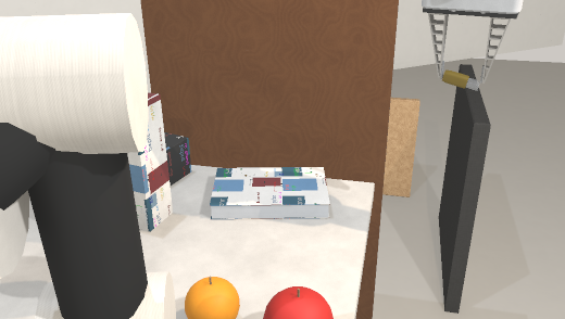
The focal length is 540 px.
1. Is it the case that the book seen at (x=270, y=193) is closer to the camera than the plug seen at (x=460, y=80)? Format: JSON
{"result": false}
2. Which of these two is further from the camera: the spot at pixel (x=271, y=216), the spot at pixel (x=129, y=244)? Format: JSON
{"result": "spot at pixel (x=271, y=216)"}
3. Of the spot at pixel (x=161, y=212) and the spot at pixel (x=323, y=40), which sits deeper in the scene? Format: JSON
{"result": "spot at pixel (x=323, y=40)"}
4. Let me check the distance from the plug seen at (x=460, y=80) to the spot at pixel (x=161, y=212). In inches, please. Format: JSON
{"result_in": 19.1}
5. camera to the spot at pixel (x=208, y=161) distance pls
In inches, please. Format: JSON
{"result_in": 56.3}
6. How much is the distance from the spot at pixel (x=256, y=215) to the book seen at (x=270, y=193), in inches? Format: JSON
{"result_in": 1.8}
